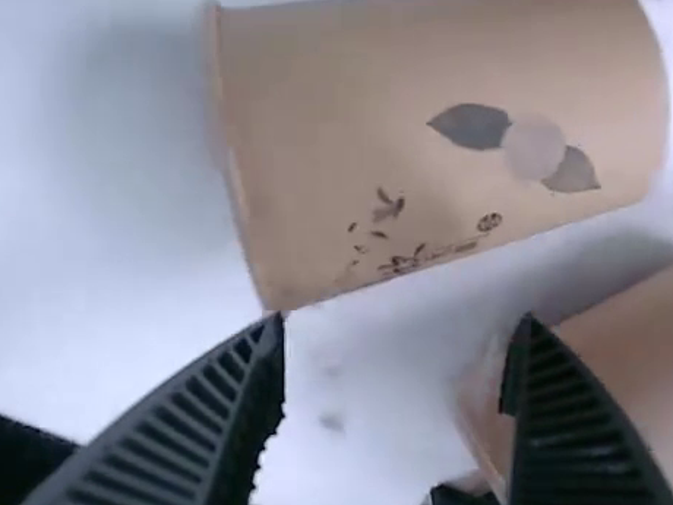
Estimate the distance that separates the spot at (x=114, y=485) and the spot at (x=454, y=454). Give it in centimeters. 16.2
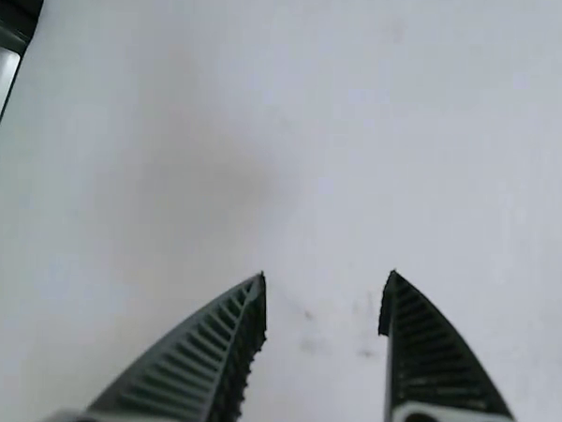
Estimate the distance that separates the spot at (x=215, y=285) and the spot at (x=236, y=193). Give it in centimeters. 5.7
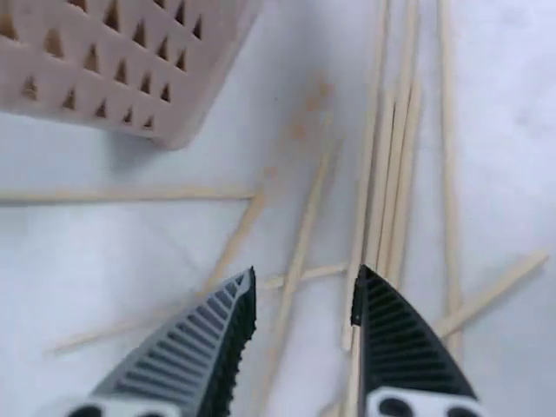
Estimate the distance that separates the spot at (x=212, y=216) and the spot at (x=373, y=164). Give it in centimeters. 9.0
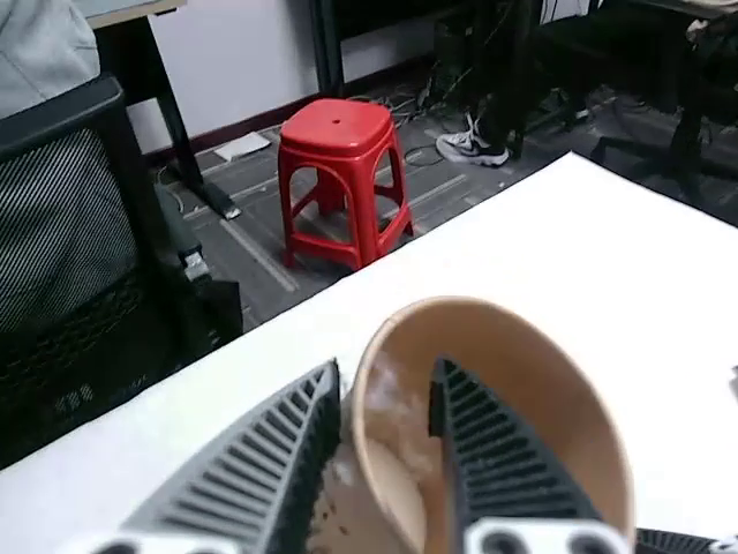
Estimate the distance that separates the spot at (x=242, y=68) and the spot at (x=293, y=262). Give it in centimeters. 90.1
